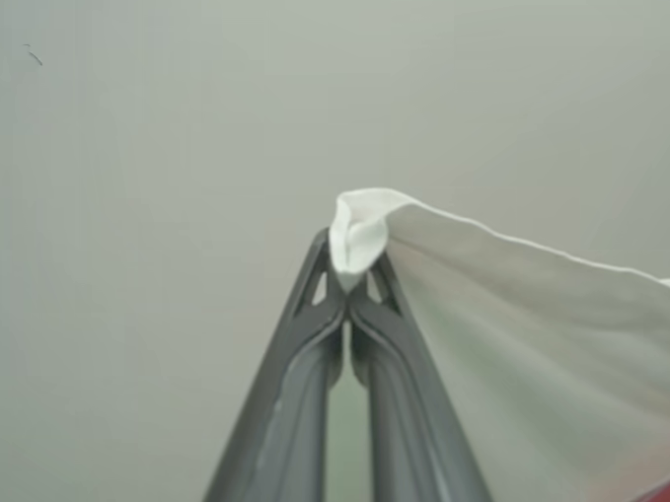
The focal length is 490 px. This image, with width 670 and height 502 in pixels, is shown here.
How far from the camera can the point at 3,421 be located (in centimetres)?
60.7

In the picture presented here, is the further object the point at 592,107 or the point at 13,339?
the point at 592,107

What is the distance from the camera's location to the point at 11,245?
0.59 m

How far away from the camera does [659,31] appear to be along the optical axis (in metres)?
0.67

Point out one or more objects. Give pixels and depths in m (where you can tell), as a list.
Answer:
- white sleeve (563,344)
- pale partition wall (288,89): 0.615 m

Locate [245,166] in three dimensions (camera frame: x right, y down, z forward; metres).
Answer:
(-0.117, -0.112, 0.619)

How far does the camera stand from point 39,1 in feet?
1.88

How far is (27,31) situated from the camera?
1.881 feet

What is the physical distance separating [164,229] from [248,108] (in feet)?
0.62

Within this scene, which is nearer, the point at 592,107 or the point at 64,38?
the point at 64,38

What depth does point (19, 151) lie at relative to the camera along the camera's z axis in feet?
1.92

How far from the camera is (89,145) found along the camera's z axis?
0.59 meters

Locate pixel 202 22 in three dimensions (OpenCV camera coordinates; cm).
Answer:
(-17.1, -29.7, 59.6)

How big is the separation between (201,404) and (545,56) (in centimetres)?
65.8

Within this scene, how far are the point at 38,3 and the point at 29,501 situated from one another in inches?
25.03

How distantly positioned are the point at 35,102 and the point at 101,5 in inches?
5.89

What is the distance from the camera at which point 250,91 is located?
0.61m
